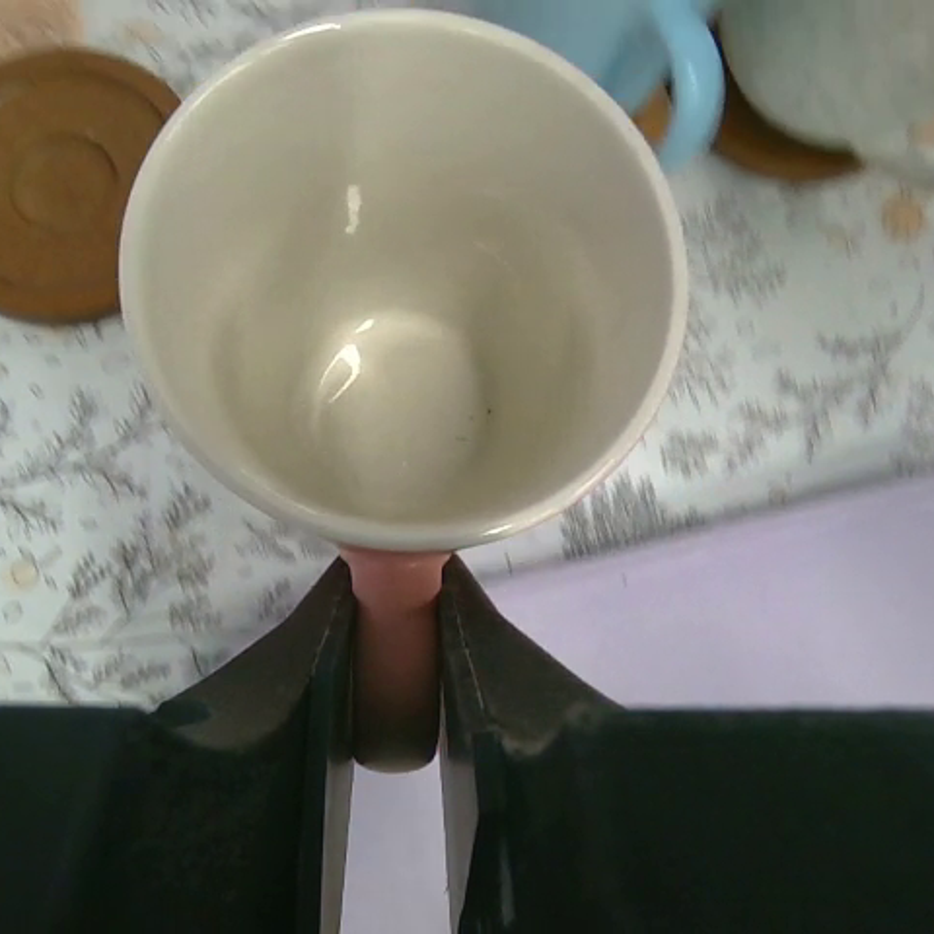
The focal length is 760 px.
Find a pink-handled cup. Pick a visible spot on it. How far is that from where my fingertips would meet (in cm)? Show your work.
Where the fingertips would meet: at (396, 572), depth ≈ 14.9 cm
Pink-handled cup: at (403, 267), depth ≈ 15.6 cm
Forward = object depth − fingertip depth = 15.6 − 14.9 = 0.7 cm
Right of the fingertips ≈ 0.1 cm
Down from the fingertips ≈ -6.2 cm
Straight-line distance = √(forward² + right² + down²) = √(0.7² + 0.1² + (-6.2)²) = 6.2 cm
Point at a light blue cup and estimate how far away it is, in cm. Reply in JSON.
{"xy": [629, 43], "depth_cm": 21.3}
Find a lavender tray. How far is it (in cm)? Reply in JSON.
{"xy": [880, 598], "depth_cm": 27.3}
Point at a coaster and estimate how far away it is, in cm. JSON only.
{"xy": [28, 160], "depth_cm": 28.2}
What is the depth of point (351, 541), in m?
0.101
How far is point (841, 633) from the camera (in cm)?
27.0
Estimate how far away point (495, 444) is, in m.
0.156
